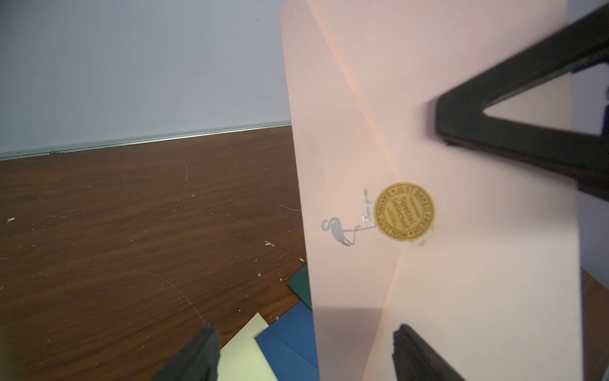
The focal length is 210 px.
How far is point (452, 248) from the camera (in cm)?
9.3
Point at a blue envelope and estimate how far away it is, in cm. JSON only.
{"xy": [286, 342], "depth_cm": 27.6}
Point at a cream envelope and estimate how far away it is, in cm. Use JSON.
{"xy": [481, 283], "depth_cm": 9.7}
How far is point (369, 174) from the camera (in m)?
0.103
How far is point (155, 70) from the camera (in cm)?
40.1
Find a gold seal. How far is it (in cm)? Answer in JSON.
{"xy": [404, 205], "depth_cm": 9.8}
